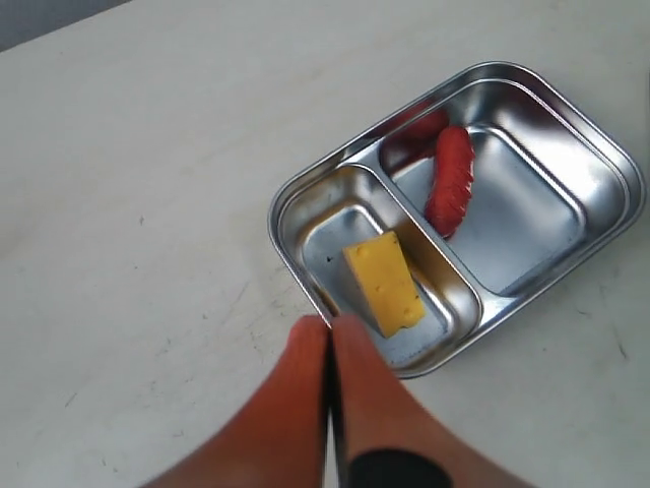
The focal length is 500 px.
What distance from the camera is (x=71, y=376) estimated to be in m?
0.348

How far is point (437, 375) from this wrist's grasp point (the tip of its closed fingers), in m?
0.235

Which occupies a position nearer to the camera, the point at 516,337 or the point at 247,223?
the point at 516,337

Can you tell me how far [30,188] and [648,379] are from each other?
0.474 meters

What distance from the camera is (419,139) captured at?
1.247ft

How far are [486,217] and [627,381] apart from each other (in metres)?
0.138

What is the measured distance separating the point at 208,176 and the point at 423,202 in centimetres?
17.2

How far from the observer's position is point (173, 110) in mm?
436

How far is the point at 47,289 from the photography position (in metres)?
0.377

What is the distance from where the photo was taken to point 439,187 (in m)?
0.361

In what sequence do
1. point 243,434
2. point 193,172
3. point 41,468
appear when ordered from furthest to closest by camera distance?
point 193,172 → point 41,468 → point 243,434

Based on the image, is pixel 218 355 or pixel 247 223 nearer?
pixel 218 355

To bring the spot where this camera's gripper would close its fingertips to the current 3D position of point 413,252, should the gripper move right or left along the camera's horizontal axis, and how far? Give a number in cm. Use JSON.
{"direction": "right", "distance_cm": 6.2}

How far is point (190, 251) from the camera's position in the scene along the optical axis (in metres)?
0.380

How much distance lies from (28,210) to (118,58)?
0.160 meters

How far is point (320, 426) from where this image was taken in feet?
0.250

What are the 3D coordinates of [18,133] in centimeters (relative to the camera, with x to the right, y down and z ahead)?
(-26.4, -7.6, 43.8)

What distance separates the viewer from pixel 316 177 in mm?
341

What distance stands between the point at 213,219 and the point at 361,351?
12.16 inches

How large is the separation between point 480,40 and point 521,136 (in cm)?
11.3

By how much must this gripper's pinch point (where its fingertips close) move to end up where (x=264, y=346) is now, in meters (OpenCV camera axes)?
(-0.042, 0.055, 0.228)

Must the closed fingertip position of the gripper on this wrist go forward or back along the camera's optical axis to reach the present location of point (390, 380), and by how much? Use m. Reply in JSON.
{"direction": "back", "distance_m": 0.033}

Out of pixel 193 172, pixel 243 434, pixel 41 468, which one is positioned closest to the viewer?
pixel 243 434

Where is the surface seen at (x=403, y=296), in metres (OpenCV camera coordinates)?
(0.054, 0.051, 0.338)

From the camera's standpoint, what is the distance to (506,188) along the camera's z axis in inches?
15.08

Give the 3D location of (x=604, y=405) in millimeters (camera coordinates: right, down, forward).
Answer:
(177, 116, 319)

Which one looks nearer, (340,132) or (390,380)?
(390,380)
